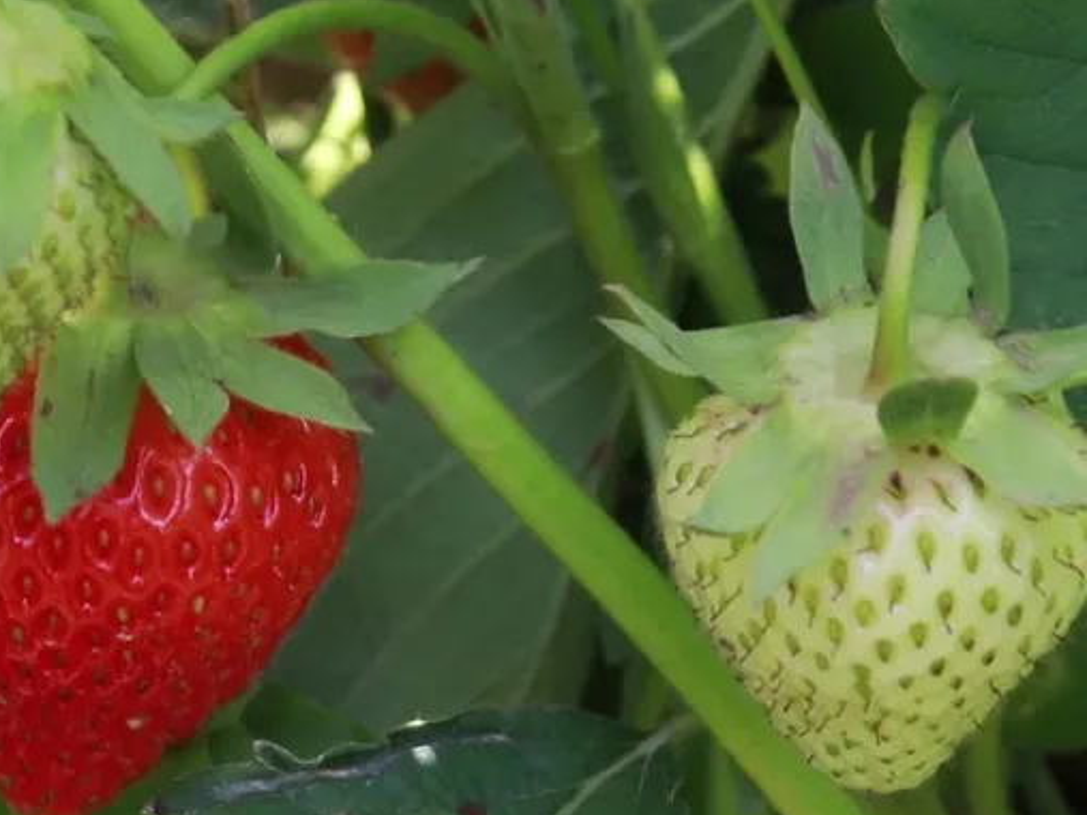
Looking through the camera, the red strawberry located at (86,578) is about 187 mm away.
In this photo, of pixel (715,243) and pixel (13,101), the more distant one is pixel (715,243).
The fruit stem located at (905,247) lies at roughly 159 mm from the camera.
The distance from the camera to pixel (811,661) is 164 mm.
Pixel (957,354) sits 164 mm from the camera.
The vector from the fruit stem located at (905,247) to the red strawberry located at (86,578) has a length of 57 mm.
